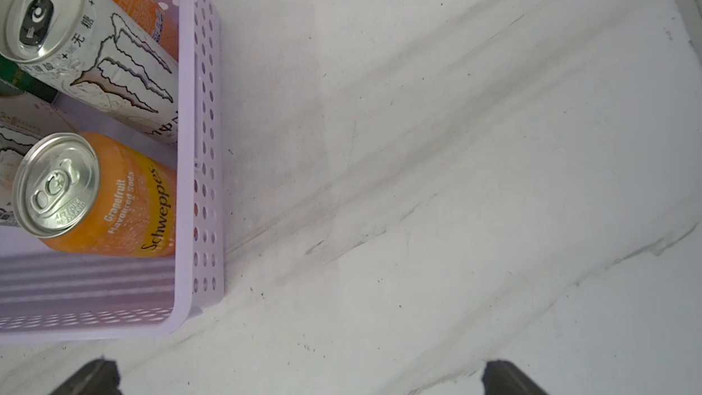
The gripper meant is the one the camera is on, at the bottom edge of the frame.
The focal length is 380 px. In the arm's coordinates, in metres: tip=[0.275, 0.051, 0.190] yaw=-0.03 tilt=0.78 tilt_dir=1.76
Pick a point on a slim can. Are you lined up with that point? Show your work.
Slim can: pixel (64, 30)
Where the gripper would land if it went straight down: (355, 323)
Gap right in the image ≈ -0.126 m
Gap up in the image ≈ 0.132 m
Image right, in the arm's axes = (cos(yaw), sin(yaw)) = (cos(-0.03), sin(-0.03)) = (1.000, -0.030)
Image up, in the arm's axes = (-sin(yaw), cos(yaw)) = (0.030, 1.000)
Move = gap right · image right + gap up · image up = -0.126 · (1.000, -0.030) + 0.132 · (0.030, 1.000) = (-0.122, 0.136) m
Goal = tip + move = (0.275, 0.051) + (-0.122, 0.136) = (0.153, 0.187) m
Length of the move = √((-0.122)² + 0.136²) = 0.183 m
Lined up (within 0.02 m)? 0.183 ≥ 0.02, so no
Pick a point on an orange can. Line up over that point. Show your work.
Orange can: pixel (95, 194)
Where the gripper would land if it went straight down: (355, 323)
Gap right in the image ≈ -0.123 m
Gap up in the image ≈ 0.062 m
Image right, in the arm's axes = (cos(yaw), sin(yaw)) = (cos(-0.03), sin(-0.03)) = (1.000, -0.030)
Image up, in the arm's axes = (-sin(yaw), cos(yaw)) = (0.030, 1.000)
Move = gap right · image right + gap up · image up = -0.123 · (1.000, -0.030) + 0.062 · (0.030, 1.000) = (-0.121, 0.066) m
Goal = tip + move = (0.275, 0.051) + (-0.121, 0.066) = (0.154, 0.117) m
Length of the move = √((-0.121)² + 0.066²) = 0.138 m
Lined up before moving (within 0.02 m)? 0.138 ≥ 0.02, so no
